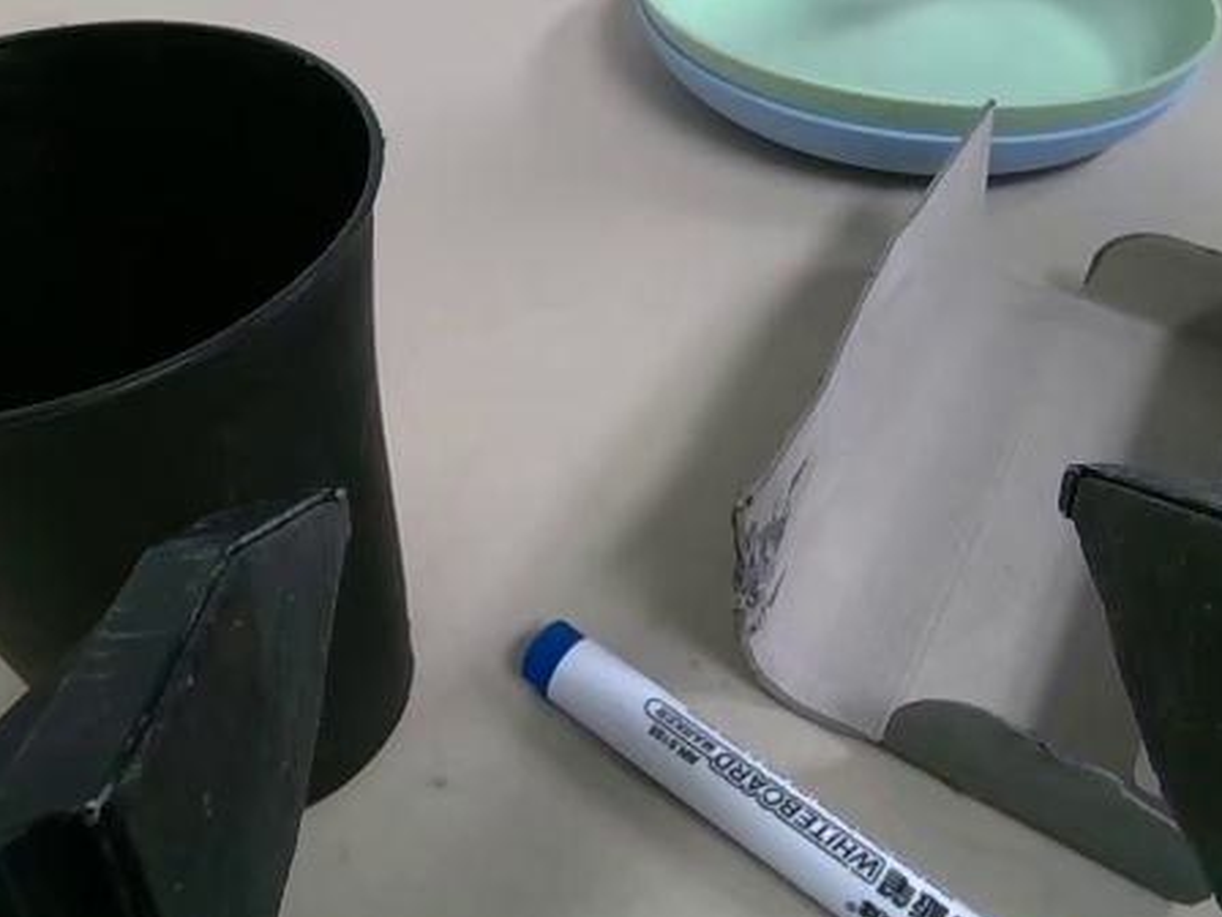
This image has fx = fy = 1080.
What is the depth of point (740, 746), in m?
0.205
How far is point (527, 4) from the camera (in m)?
0.408
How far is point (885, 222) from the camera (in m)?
0.315
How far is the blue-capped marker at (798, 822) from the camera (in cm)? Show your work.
Actual size ≈ 1.3 cm
Endpoints: (769, 863), (815, 799)
Size in pixels = √((815 − 769)² + (863 − 799)²) = 79 px
Distance = focal length × actual size / size in pixels = 1080 × 1.3 / 79 = 17.8 cm
